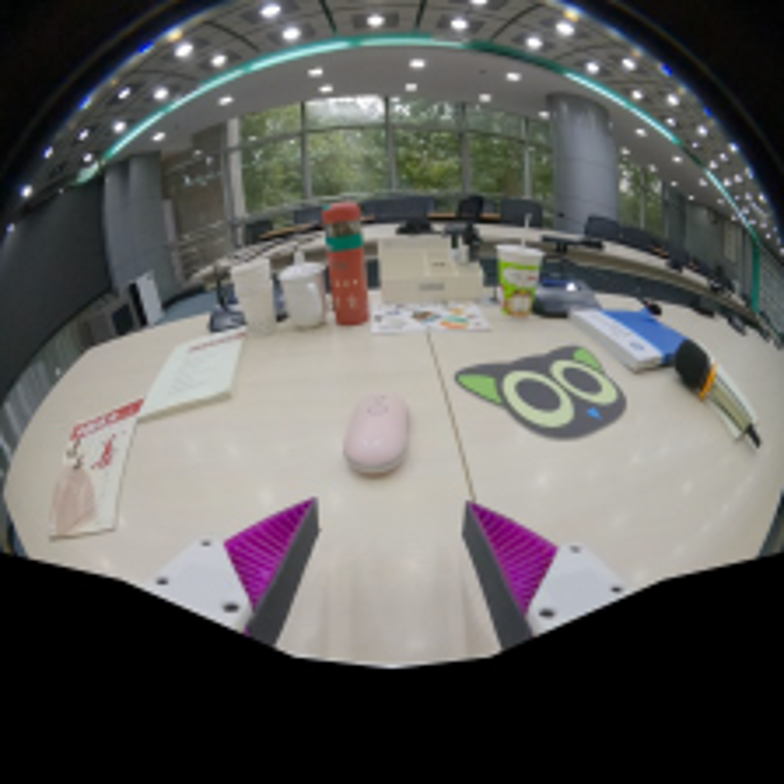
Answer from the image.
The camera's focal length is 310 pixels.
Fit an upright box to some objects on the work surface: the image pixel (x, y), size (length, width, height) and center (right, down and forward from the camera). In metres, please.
1. pink computer mouse: [379, 425]; [0.084, 0.057, 0.028]; [-0.012, 0.043, 0.294] m

